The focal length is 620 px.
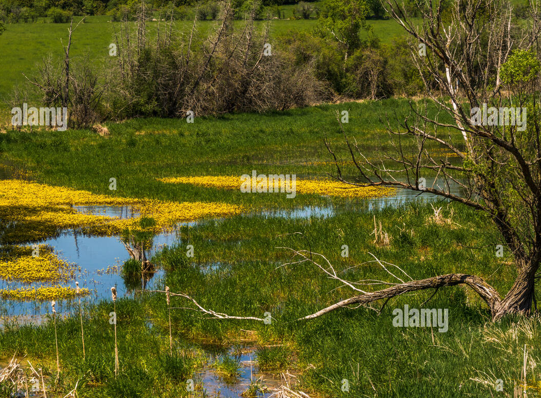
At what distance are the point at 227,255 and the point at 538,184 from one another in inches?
298

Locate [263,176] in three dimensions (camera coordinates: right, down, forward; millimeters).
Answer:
(-260, -877, 24047)

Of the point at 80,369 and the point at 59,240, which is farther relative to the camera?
the point at 59,240

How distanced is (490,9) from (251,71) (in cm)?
3928

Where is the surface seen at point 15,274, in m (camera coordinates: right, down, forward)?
(-5.16, 1.52, 12.51)

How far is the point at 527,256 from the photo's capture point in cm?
826

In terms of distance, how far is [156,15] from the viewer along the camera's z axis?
74296mm

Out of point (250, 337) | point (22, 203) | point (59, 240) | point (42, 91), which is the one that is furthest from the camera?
point (42, 91)

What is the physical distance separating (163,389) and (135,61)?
37.9 meters

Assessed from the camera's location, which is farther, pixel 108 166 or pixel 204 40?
pixel 204 40

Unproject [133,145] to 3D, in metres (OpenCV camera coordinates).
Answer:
(-6.87, -2.67, 31.24)

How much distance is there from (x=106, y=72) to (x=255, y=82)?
425 inches

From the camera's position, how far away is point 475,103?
7669mm

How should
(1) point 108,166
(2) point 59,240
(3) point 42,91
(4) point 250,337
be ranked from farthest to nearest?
(3) point 42,91 > (1) point 108,166 > (2) point 59,240 > (4) point 250,337

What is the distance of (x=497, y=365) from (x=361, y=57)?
56.5 m

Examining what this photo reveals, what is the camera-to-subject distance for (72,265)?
1326 cm

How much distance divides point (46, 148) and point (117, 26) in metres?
39.9

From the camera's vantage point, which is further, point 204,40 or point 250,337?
point 204,40

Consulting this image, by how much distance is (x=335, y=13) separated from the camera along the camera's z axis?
2785 inches

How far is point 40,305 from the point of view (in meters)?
10.8

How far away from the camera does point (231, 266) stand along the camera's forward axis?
42.8ft

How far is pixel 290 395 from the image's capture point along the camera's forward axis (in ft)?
22.6

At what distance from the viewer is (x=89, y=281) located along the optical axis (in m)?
12.3
